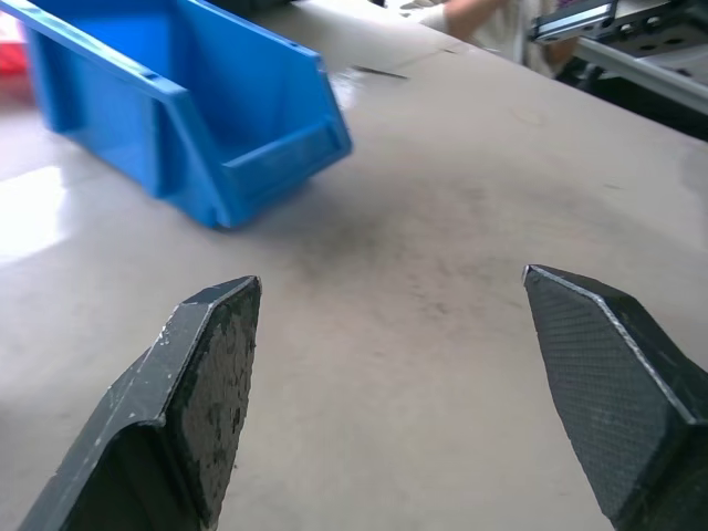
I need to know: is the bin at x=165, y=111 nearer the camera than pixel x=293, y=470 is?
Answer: No
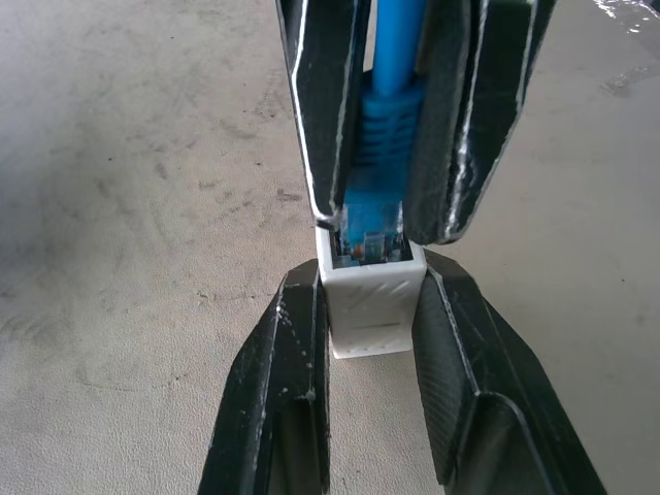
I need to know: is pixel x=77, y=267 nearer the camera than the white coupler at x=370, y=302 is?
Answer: No
